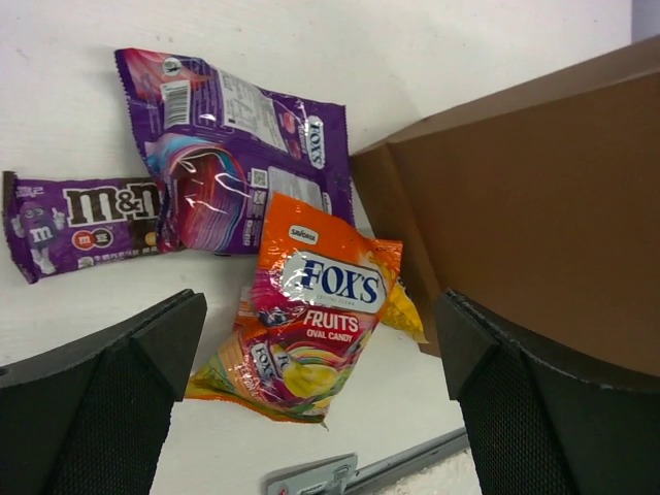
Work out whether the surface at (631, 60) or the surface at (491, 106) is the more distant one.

the surface at (491, 106)

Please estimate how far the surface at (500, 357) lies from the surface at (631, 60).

~190 millimetres

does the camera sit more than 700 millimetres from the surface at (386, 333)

nope

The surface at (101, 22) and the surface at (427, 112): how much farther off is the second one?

~154 millimetres

